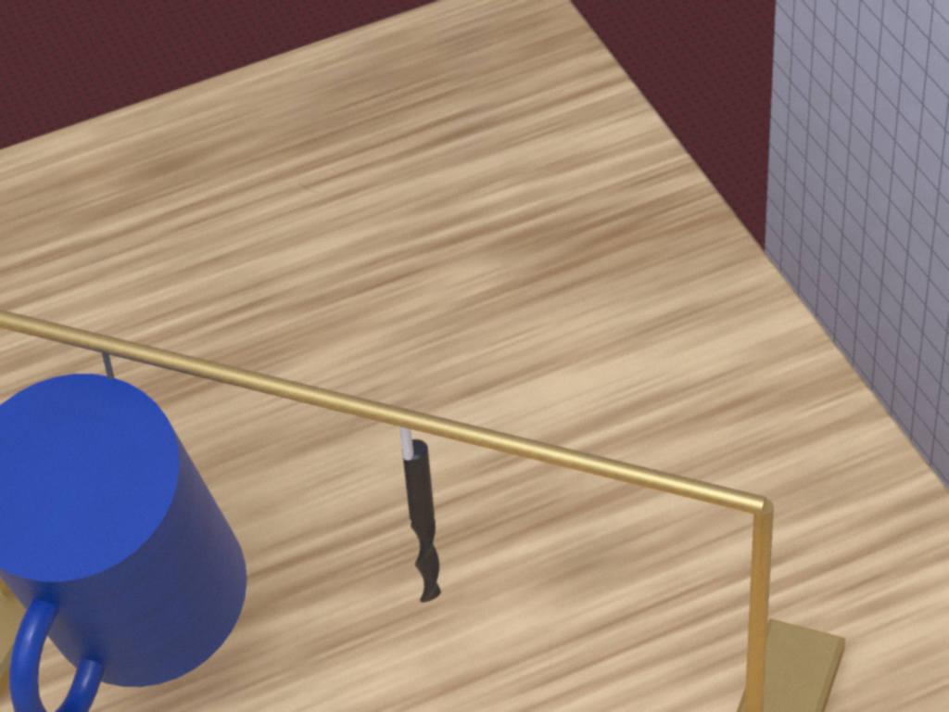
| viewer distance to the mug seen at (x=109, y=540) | 34.3 inches |
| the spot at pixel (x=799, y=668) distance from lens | 38.9 inches |
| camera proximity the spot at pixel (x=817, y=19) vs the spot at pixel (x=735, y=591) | the spot at pixel (x=735, y=591) |
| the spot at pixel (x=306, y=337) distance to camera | 44.5 inches |
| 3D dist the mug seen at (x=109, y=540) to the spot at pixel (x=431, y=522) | 4.4 inches |
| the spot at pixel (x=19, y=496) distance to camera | 34.8 inches |
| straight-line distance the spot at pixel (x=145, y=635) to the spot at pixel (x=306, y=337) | 9.5 inches |
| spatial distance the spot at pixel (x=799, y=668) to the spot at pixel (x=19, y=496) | 11.9 inches |
